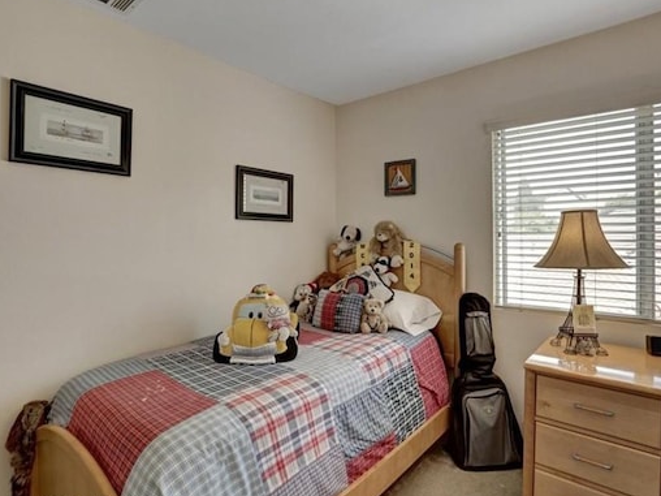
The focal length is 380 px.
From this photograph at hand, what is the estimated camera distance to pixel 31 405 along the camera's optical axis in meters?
1.58

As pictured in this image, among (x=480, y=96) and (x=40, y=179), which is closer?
(x=40, y=179)

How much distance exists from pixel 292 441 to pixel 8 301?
131cm

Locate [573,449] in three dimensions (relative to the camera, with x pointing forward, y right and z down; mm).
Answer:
(1645, 1004, 835)

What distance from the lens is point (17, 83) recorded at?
60.9 inches

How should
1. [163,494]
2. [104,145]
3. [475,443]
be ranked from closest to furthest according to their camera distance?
1. [163,494]
2. [104,145]
3. [475,443]

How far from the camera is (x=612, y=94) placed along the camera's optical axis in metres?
2.02

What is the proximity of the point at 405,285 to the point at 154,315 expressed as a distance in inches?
64.3

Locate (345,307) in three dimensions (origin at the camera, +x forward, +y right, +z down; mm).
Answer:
(2376, 89, 366)

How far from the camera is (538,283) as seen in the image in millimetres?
2277

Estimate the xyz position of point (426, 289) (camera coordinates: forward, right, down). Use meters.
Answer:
(2.66, 0.65, 0.28)

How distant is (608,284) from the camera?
2.07m

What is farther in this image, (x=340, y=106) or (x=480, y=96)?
(x=340, y=106)

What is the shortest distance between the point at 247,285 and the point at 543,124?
2032 millimetres

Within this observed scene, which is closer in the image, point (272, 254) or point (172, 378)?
point (172, 378)

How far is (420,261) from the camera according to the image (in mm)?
2688

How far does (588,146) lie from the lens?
6.90 feet

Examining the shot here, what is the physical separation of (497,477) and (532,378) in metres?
0.77

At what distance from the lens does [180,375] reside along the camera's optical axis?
162cm

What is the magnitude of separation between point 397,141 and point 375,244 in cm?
78

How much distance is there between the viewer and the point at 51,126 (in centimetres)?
165

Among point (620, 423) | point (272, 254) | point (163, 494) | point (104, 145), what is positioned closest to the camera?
point (163, 494)

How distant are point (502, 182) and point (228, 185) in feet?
5.60
